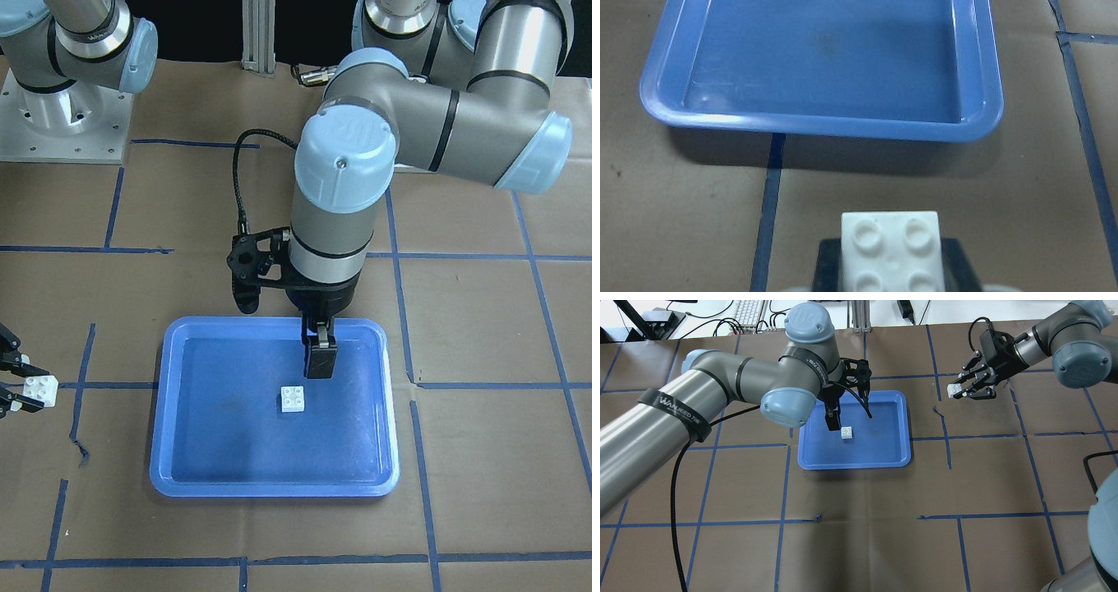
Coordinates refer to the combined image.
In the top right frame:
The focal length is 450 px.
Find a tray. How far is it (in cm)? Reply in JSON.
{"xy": [816, 122], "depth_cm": 31.3}
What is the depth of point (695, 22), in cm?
38.6
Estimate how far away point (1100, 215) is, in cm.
31.5
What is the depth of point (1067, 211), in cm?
31.6
